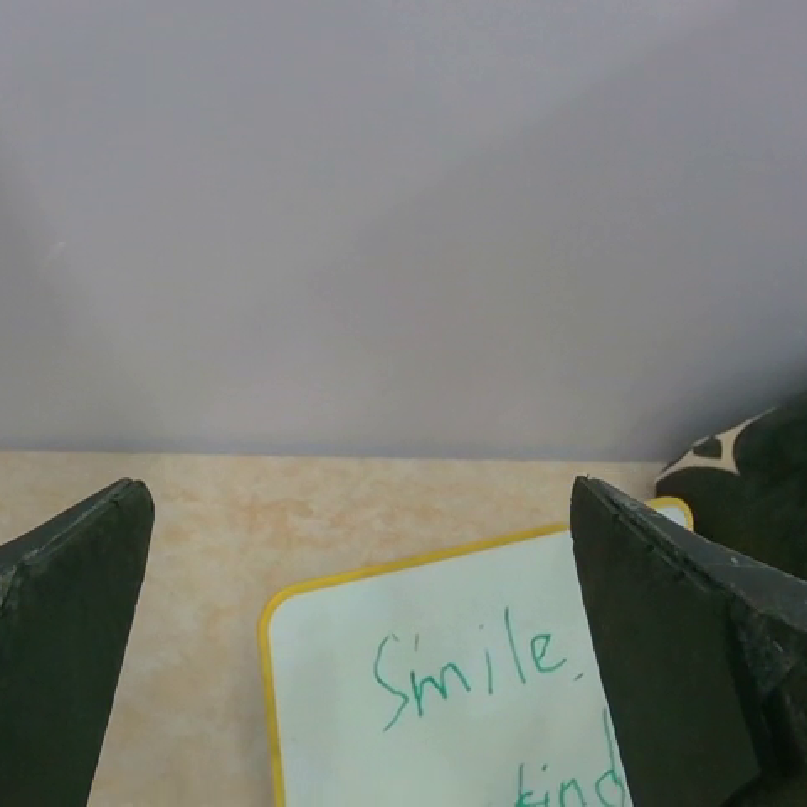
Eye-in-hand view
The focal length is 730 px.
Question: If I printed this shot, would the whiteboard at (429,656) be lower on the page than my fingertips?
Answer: Yes.

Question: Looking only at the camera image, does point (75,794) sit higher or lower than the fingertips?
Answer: Lower.

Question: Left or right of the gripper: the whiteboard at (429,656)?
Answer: Right.

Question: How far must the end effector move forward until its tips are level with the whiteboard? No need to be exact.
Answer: 10 centimetres.

